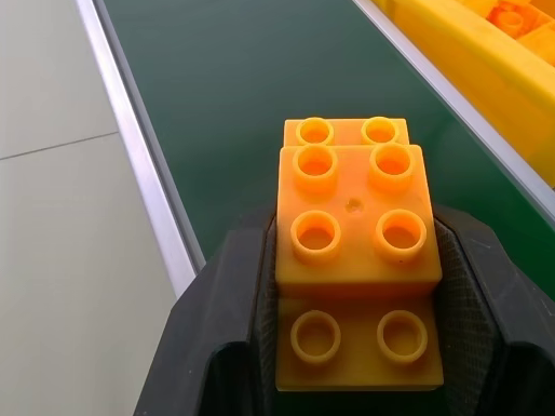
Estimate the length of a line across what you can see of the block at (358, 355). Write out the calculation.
Real size: about 1.5 cm
Edges: (358, 301), (359, 390)
Size in the image = sqrt((359 - 358)^2 + (390 - 301)^2) = 89 px
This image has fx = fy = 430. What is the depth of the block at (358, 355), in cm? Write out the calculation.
Distance = focal length * real size / size in the image = 430 * 1.5 / 89 = 7.2 cm
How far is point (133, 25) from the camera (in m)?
0.153
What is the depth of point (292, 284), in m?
0.077
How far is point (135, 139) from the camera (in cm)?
12.3
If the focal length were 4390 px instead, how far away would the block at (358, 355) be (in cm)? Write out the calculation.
Distance = focal length * real size / size in the image = 4390 * 1.5 / 89 = 74.0 cm
